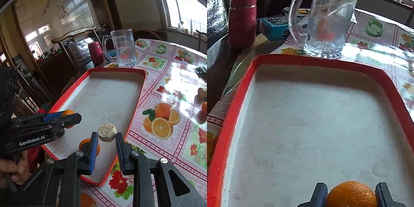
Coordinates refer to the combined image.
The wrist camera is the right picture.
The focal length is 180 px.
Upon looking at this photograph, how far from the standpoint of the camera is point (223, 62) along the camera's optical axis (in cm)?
37.7

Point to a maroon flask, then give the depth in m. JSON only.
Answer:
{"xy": [242, 20], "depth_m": 0.387}

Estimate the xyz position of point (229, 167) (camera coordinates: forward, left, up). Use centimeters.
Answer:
(15.5, 8.0, -5.5)

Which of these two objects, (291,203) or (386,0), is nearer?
(291,203)

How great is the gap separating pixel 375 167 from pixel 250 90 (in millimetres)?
184

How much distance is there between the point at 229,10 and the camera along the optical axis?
37.3 centimetres

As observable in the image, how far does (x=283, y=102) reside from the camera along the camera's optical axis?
9.36 inches

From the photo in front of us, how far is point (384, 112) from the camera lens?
24.6 centimetres

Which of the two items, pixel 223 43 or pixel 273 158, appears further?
pixel 223 43

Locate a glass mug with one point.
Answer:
(327, 19)

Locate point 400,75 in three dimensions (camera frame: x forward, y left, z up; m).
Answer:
(0.354, -0.185, 0.065)

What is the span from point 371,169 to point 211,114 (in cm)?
20.3

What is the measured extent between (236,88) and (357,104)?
176 mm

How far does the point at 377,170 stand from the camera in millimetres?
173

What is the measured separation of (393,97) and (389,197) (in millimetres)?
190

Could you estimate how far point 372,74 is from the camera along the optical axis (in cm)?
28.7

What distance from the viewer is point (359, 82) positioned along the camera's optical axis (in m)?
0.28

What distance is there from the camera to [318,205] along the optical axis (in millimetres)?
88

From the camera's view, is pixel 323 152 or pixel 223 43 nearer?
pixel 323 152
